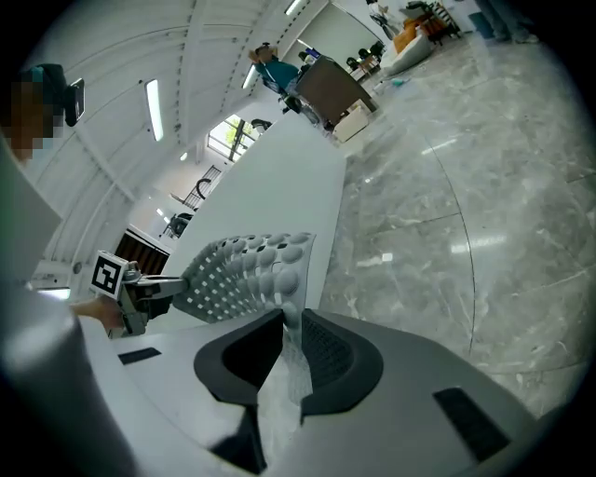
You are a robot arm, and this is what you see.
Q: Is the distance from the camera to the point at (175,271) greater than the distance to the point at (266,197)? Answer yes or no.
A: No.
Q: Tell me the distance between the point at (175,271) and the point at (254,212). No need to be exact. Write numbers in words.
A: Three hundred twenty-two millimetres.
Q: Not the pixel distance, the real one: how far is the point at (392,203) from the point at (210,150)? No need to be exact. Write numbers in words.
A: Eight thousand seven hundred twenty-one millimetres.
